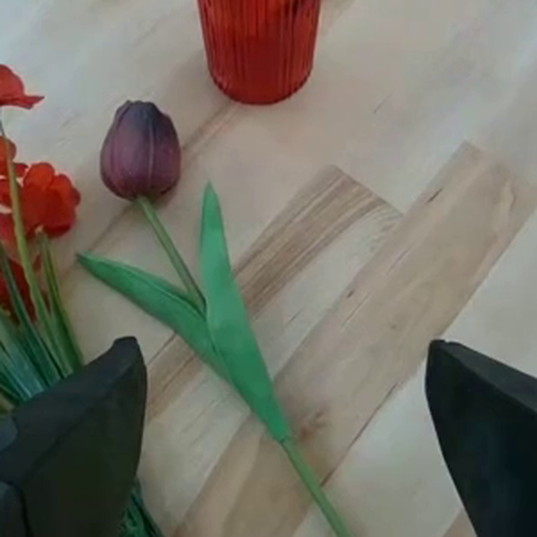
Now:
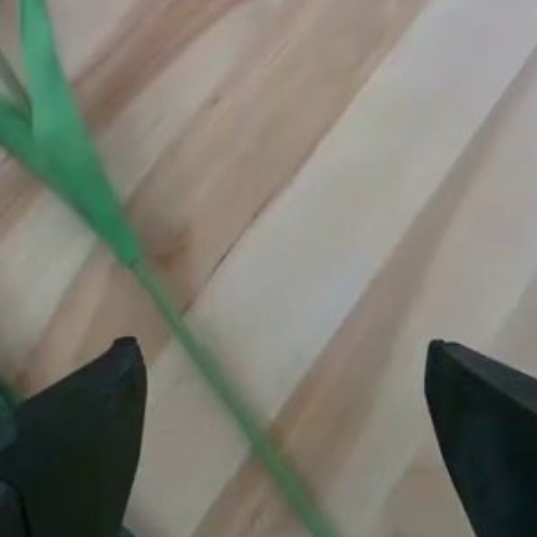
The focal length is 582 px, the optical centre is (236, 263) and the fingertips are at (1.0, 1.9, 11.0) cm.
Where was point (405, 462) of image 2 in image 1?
out of view
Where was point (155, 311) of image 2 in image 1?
[298, 483]
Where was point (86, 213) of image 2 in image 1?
[243, 393]
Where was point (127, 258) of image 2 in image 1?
[279, 436]
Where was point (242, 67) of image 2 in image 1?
[373, 265]
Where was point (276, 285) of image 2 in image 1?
[405, 464]
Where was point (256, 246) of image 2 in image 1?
[387, 427]
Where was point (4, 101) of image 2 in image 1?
[177, 290]
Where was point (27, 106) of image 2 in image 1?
[201, 301]
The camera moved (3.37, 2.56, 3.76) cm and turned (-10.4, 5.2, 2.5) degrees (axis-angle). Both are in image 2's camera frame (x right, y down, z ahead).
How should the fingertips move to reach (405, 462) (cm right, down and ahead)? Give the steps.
Same point in image 1: out of view, so can't triangulate
Depth by eye ≈ 19.7 cm
Right of the camera = (x − centre x) × depth ÷ focal length = (405 − 236) × 19.7 ÷ 582 = 5.7 cm
Down from the camera = (y − centre y) × depth ÷ focal length = (462 − 263) × 19.7 ÷ 582 = 6.7 cm
Offset = (right, down, depth) − fingertips = (5.7, 6.7, 19.7) − (1.0, 1.9, 11.0) = (4.7, 4.8, 8.7) cm
Would closing now pinch that exact spot? no
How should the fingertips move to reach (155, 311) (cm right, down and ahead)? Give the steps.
Same point in image 1: (298, 483)
Lens distortion: small
Without the rotation = (298, 483) rotated by (10.4, -5.2, -2.5) degrees = (250, 366)
Shift in x = 250 − 155 = 95 px
Pixels from centre = 250 − 236 = 14 px
Depth = (focal length × move right − pixels from centre × move ahead) ÷ shift = (582 × 3.37 − 14 × 3.76) ÷ 95 = (1961.34 − 52.64) ÷ 95 = 1908.7 ÷ 95 = 20.1 cm
Right of the camera = (x − centre x) × depth ÷ focal length = (155 − 236) × 20.1 ÷ 582 = -2.8 cm
Down from the camera = (y − centre y) × depth ÷ focal length = (311 − 263) × 20.1 ÷ 582 = 1.7 cm
Offset = (right, down, depth) − fingertips = (-2.8, 1.7, 20.1) − (1.0, 1.9, 11.0) = (-3.8, -0.2, 9.1) cm
Would closing now pinch that exact spot? no
